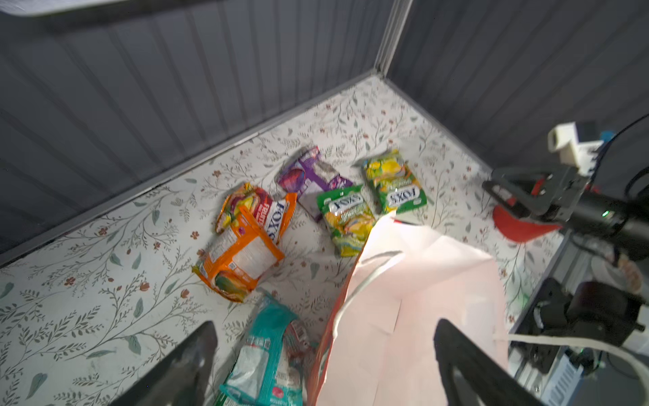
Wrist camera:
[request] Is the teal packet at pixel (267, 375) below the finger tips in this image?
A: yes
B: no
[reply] A
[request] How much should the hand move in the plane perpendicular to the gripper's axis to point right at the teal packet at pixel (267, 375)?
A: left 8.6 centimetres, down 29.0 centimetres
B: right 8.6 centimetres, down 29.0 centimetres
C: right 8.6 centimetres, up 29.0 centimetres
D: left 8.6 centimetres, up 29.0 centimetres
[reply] A
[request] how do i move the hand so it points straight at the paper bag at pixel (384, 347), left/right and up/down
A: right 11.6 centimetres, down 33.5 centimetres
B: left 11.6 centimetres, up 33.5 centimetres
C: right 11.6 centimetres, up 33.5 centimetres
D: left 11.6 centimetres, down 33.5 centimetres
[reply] A
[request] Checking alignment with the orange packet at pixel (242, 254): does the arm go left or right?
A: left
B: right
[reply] A
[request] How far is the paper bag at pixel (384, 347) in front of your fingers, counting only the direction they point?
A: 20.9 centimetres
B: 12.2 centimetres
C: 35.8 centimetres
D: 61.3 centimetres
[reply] A
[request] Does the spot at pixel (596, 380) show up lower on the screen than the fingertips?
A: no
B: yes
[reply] B
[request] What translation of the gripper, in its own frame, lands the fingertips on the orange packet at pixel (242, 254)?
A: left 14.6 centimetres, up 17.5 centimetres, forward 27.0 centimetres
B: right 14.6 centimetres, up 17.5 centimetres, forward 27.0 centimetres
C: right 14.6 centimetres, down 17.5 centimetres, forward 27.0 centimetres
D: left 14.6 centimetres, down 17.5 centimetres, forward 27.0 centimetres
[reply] D
